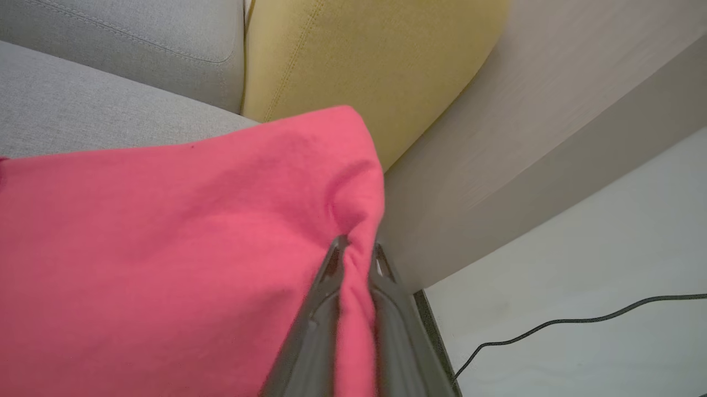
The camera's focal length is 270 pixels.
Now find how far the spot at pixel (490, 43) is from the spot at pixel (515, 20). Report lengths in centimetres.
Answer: approximately 4.8 centimetres
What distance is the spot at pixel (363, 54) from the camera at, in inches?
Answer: approximately 14.8 inches
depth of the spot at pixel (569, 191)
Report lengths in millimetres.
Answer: approximately 431 millimetres
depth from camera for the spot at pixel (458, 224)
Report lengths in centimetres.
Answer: approximately 46.9 centimetres
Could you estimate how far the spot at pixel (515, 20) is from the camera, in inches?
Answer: approximately 15.9 inches
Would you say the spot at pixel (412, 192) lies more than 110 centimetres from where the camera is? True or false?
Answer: false
